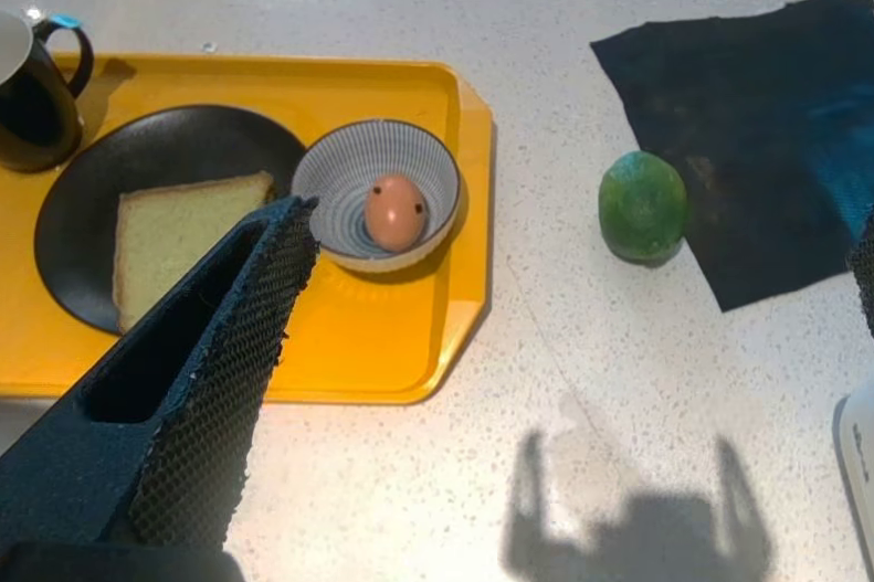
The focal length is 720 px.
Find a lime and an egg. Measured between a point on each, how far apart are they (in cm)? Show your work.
Lime: at (640, 189), depth ≈ 49.4 cm
Egg: at (395, 211), depth ≈ 49.5 cm
Difference in the image plane ≈ 17.0 cm
Depth difference = 49.5 − 49.4 = 0.1 cm
Straight-line distance = √(difference in the image plane² + depth difference²) = √(17.0² + 0.1²) = 17.0 cm
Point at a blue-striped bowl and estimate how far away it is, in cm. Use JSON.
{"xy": [375, 147], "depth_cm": 52.0}
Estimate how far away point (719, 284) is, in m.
0.525
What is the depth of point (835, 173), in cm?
57.7
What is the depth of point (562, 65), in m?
0.631
